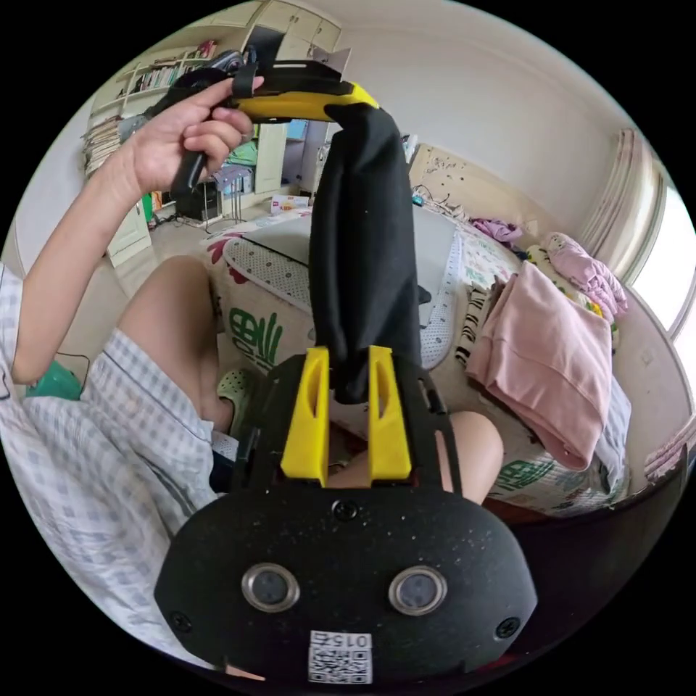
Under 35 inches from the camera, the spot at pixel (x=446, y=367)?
yes
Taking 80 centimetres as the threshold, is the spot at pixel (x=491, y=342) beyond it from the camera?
no
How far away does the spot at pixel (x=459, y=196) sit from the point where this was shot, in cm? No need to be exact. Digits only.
229
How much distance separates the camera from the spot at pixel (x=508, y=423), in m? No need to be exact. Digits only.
0.37
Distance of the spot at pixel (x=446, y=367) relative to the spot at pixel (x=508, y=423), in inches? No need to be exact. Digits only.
8
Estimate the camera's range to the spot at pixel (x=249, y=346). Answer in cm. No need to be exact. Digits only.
54
